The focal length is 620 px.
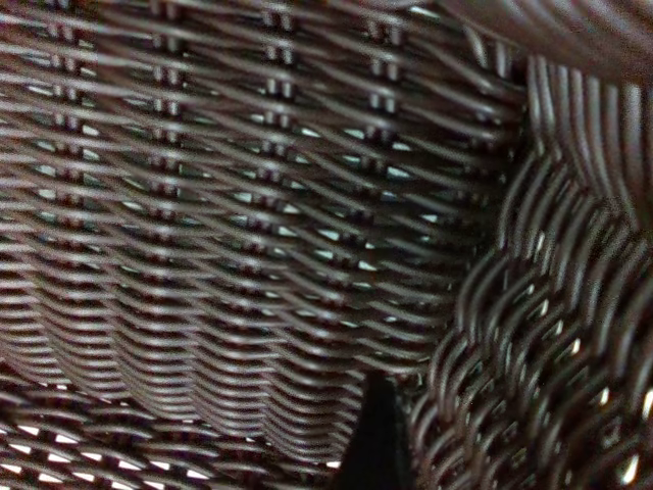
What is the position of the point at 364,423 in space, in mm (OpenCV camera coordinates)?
(7, 29, 103)

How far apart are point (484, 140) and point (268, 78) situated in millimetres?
53

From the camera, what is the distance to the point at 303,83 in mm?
147

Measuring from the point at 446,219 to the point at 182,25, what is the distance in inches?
3.15

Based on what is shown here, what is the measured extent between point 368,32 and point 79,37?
0.07 metres

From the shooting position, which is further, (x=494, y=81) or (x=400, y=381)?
(x=400, y=381)

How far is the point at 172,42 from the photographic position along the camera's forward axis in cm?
14.9

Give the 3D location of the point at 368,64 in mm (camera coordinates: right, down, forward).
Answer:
(11, -42, 142)

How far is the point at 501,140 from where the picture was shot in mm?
145

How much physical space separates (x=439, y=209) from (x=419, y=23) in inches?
1.81

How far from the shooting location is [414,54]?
139 mm

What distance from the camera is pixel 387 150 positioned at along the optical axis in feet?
0.50

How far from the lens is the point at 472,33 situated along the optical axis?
13.4 cm

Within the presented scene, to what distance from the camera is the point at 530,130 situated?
14.3 cm

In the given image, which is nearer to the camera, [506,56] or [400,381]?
[506,56]

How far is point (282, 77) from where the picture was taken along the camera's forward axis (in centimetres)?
14.8

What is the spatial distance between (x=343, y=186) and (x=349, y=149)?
1.1 cm

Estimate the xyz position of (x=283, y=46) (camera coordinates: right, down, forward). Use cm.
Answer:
(-0.9, -4.7, 14.4)

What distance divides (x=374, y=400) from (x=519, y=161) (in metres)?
0.07

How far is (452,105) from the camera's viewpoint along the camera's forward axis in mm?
143
